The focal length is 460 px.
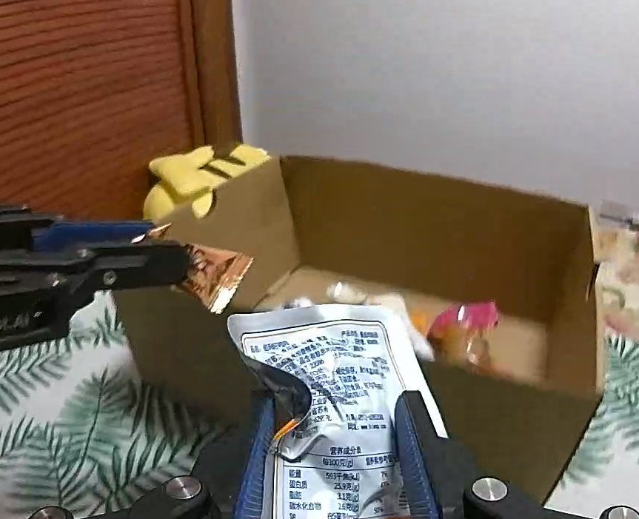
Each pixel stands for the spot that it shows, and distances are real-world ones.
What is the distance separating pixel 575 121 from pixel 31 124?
6.139 ft

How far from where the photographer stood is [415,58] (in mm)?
1800

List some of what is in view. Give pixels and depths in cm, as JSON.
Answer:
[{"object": "louvred wooden door", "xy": [50, 16], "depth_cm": 71.4}, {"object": "silver snack pouch", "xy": [328, 386], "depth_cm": 13.4}]

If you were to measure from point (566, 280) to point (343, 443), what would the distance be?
31.5 cm

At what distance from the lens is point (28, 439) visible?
0.288 meters

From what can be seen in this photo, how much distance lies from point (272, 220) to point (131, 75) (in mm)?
764

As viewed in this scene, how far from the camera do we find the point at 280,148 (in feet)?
7.539

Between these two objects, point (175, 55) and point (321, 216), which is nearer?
point (321, 216)

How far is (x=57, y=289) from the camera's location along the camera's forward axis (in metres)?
0.117

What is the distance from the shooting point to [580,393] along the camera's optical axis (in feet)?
0.531

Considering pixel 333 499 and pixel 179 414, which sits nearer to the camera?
pixel 333 499

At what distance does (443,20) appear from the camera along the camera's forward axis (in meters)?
1.667

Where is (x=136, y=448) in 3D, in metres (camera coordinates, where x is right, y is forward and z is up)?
(-0.133, 0.289, -0.134)

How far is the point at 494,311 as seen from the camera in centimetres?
35.8

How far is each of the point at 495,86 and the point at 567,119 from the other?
334mm

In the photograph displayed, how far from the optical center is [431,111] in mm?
1885

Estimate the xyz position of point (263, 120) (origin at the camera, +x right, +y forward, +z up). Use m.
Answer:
(-0.286, 2.254, 0.713)

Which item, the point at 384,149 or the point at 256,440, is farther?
the point at 384,149
